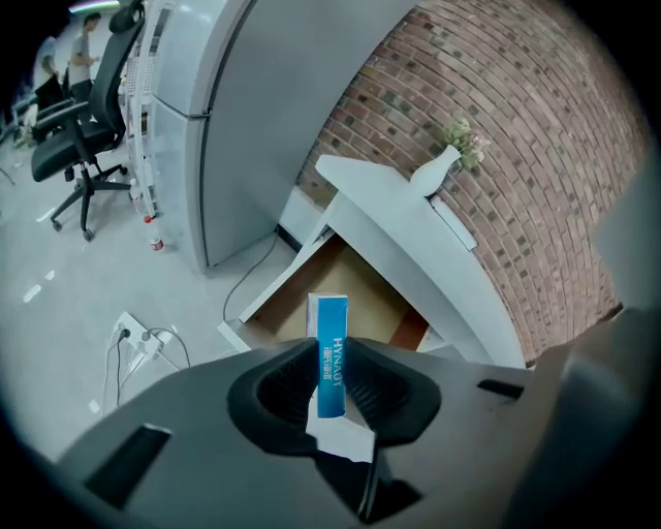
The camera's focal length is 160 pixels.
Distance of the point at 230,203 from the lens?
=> 52.1 cm
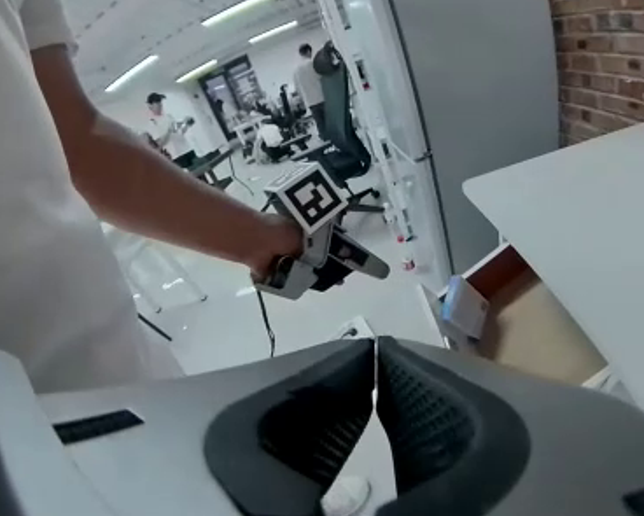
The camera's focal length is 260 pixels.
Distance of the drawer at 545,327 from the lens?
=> 39.3 cm
